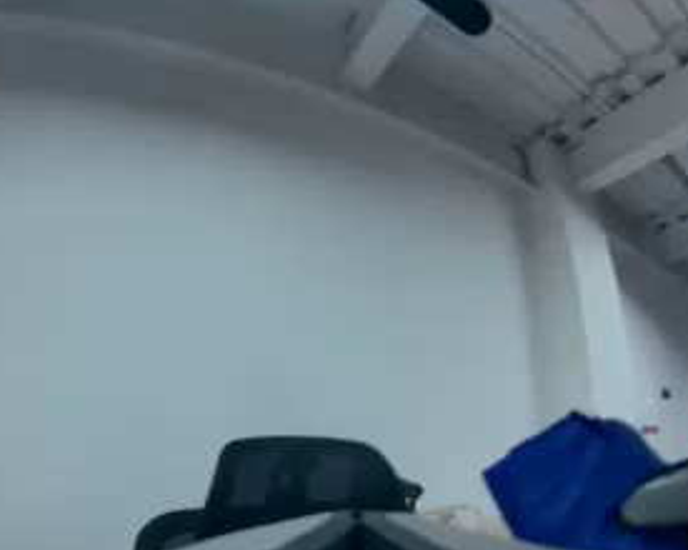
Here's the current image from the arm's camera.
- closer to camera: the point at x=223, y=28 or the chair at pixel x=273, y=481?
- The chair at pixel x=273, y=481
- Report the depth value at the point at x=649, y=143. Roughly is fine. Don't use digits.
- One hundred seventy-three centimetres
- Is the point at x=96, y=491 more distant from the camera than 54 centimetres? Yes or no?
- Yes
